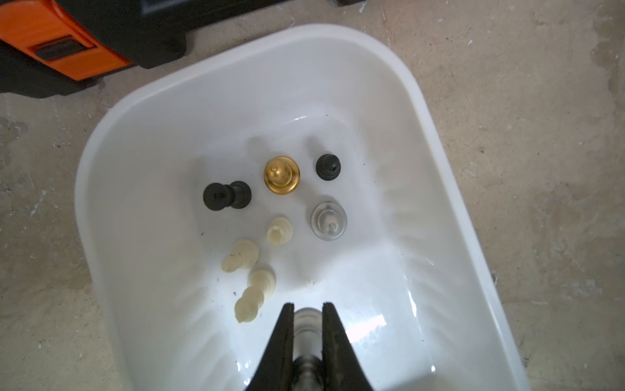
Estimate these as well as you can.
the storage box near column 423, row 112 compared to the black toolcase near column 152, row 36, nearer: The storage box.
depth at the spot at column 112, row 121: 10.0 cm.
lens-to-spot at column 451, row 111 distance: 16.3 cm.
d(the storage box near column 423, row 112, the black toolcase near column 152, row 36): 16.1 cm.
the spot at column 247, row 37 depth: 16.7 cm.
